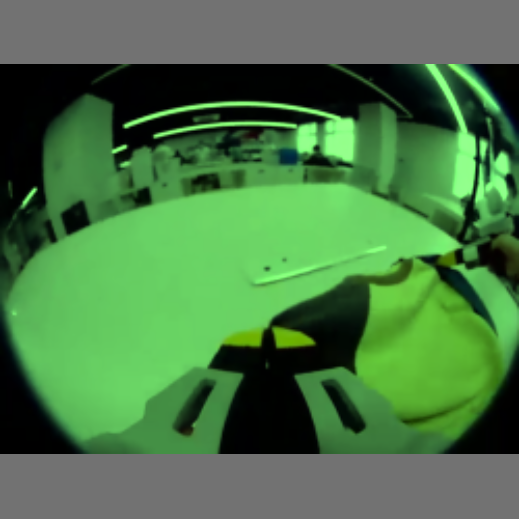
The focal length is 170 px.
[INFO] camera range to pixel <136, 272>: 23.8 cm
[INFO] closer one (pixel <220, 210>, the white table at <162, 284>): the white table at <162, 284>
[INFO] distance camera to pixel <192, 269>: 24.8 cm
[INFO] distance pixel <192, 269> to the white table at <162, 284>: 5.3 cm
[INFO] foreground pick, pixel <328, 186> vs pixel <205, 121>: pixel <328, 186>
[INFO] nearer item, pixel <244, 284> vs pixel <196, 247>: pixel <244, 284>
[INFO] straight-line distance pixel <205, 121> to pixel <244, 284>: 630.3 cm
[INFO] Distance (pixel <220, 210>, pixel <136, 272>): 30.9 cm
